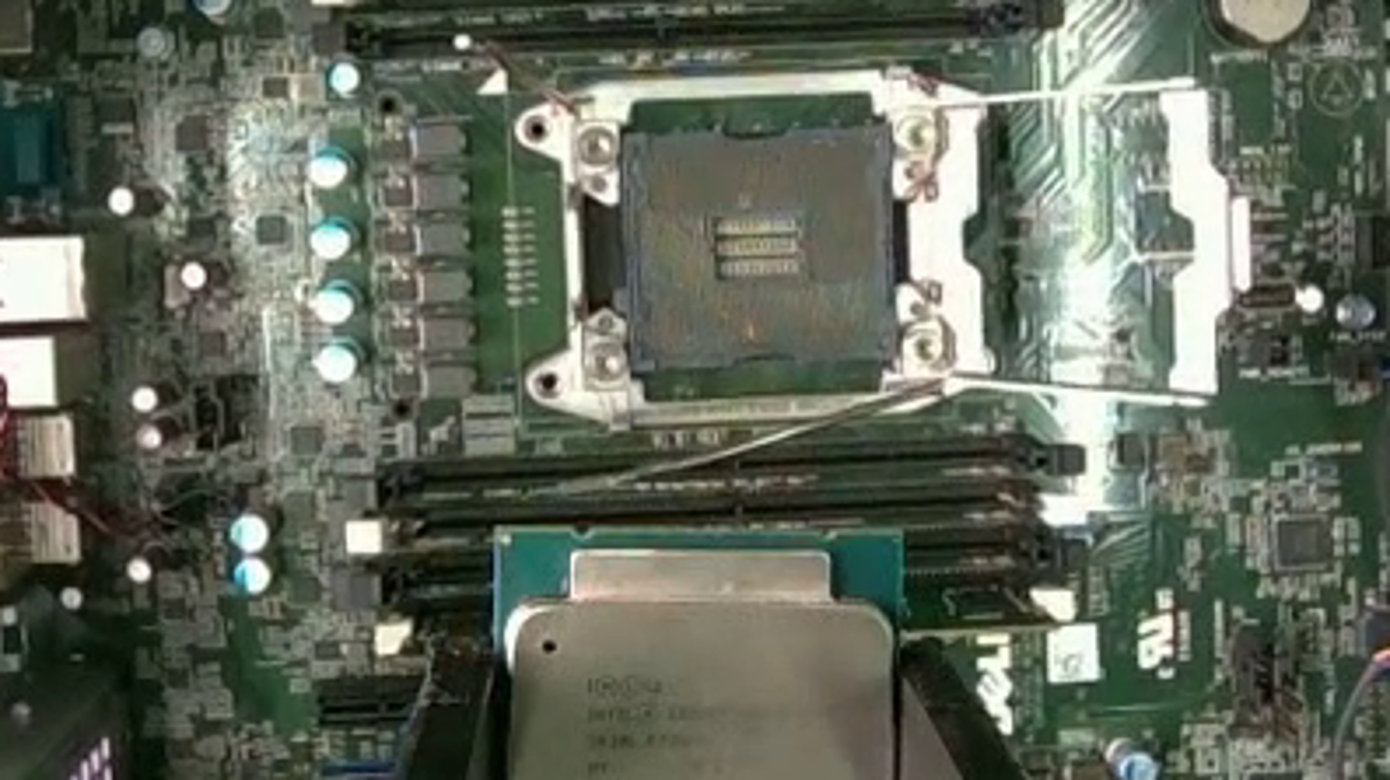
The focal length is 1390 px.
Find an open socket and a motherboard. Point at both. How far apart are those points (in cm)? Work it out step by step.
Open socket: pixel (751, 260), depth ≈ 30.4 cm
Motherboard: pixel (208, 173), depth ≈ 30.3 cm
Offset in the image plane ≈ 12.0 cm
Depth offset = 30.4 − 30.3 = 0.1 cm
Total distance = √(offset in the image plane² + depth offset²) = √(12.0² + 0.1²) = 12.0 cm
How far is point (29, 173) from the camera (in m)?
0.293
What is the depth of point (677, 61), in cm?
30.4
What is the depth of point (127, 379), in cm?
30.3
